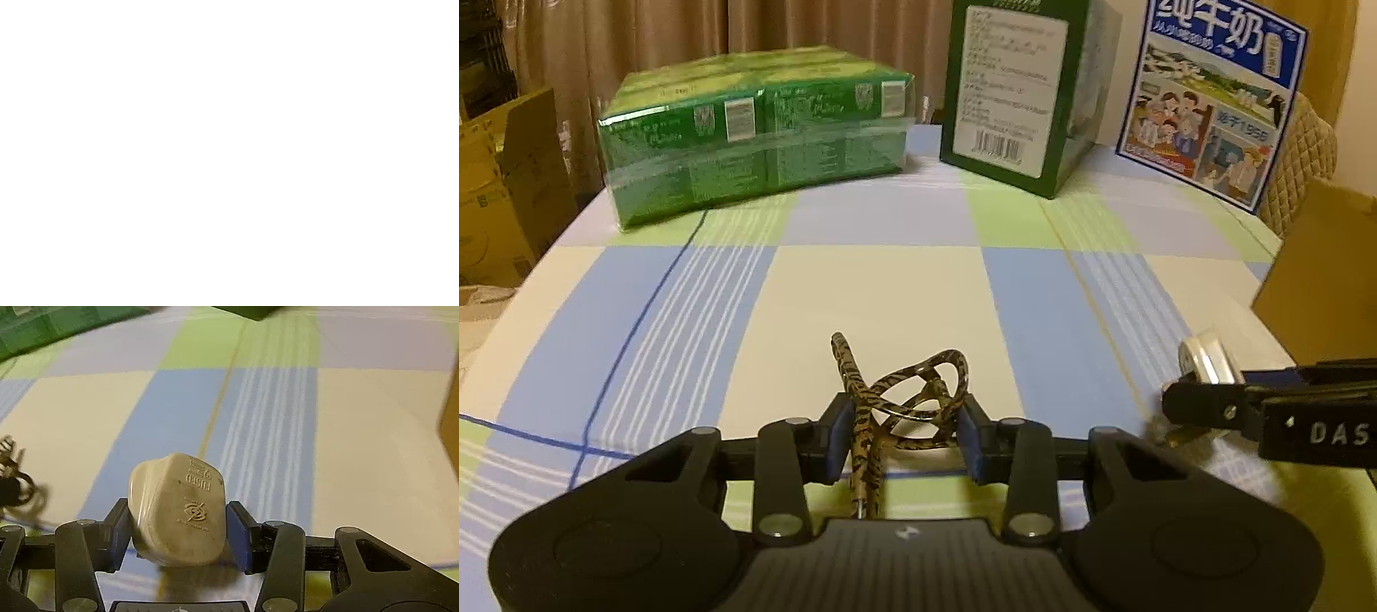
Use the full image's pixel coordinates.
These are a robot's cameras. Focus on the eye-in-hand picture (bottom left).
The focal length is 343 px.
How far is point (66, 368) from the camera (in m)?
0.362
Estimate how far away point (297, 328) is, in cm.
32.0
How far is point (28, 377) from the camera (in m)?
0.370
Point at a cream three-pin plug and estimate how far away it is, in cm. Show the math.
Location: (180, 512)
Endpoints: (177, 453), (177, 566)
Apparent size = 566 - 453 = 113 px
Actual size ~ 4.5 cm
Depth = focal length * actual size / apparent size = 343 * 4.5 / 113 = 13.7 cm
